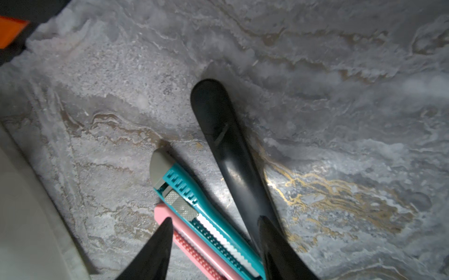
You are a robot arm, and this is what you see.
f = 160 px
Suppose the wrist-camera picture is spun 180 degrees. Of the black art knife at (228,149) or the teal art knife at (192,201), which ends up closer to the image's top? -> the teal art knife
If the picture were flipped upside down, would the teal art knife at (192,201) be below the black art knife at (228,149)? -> no
